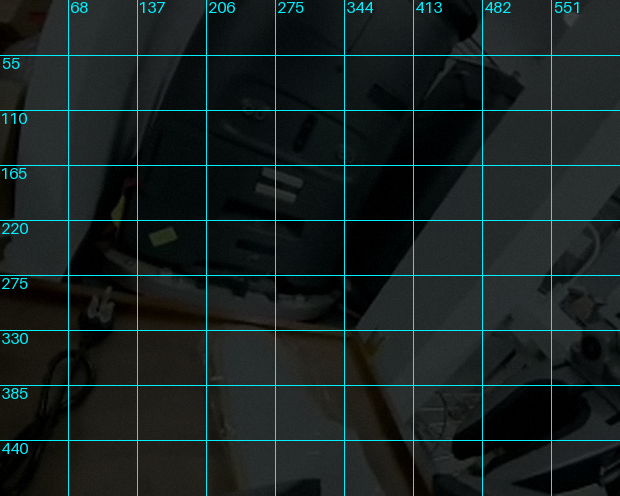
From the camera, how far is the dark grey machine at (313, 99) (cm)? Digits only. 68.4
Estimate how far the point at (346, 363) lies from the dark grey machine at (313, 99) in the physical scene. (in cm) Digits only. 55.7
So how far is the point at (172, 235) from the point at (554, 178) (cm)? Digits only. 82.1
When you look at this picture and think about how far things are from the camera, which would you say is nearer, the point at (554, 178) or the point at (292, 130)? point at (554, 178)
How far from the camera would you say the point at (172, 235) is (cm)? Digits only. 75.0
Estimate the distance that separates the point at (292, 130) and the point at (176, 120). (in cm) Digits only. 23.8
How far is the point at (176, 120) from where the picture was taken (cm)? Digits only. 66.4
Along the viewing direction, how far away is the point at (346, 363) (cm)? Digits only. 37.3
